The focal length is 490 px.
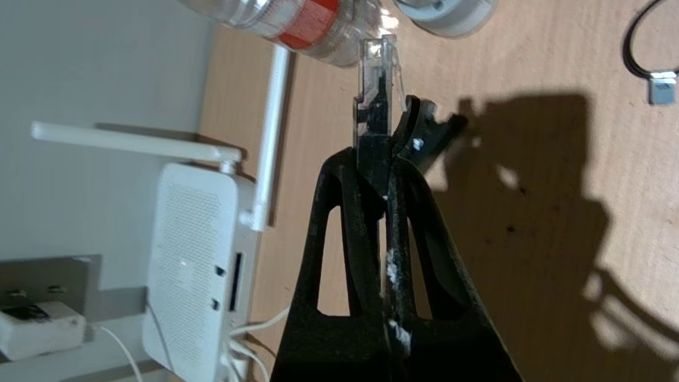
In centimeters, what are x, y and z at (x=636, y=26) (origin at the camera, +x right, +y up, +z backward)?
(17.2, 9.6, -28.3)

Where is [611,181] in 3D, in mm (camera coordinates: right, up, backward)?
(162, 5, -292)

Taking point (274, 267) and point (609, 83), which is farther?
point (274, 267)

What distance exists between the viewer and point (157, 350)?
0.518 metres

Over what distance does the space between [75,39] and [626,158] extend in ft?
1.444

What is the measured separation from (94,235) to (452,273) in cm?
45.7

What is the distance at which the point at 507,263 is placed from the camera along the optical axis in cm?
32.9

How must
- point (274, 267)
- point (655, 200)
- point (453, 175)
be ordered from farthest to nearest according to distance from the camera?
1. point (274, 267)
2. point (453, 175)
3. point (655, 200)

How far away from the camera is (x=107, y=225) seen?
1.566 ft

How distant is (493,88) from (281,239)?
0.232 m

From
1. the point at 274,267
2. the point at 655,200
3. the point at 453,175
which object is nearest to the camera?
the point at 655,200

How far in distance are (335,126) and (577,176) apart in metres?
0.196

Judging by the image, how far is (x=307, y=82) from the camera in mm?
441

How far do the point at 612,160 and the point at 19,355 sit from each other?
456 millimetres

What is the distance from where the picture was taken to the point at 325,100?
42.8 cm

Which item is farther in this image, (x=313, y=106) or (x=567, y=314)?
(x=313, y=106)

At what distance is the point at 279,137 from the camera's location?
1.514ft

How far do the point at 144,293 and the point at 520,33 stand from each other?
44.3cm

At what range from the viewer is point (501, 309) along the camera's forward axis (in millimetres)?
331

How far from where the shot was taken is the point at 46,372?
451 mm

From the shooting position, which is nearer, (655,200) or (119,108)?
(655,200)

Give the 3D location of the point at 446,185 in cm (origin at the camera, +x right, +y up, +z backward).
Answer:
(7.8, 0.4, -35.7)

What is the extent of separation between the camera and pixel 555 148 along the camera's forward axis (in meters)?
0.310
